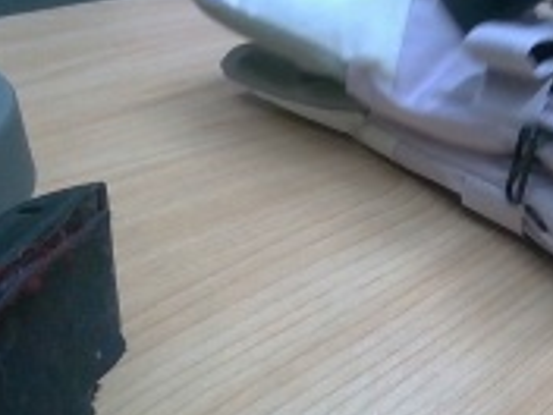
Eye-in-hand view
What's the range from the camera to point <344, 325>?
~201 mm

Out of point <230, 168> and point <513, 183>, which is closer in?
point <513, 183>

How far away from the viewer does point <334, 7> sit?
~261 mm

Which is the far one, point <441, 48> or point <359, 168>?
point <359, 168>

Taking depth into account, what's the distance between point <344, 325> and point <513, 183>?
~74 mm

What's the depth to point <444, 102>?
~238 mm

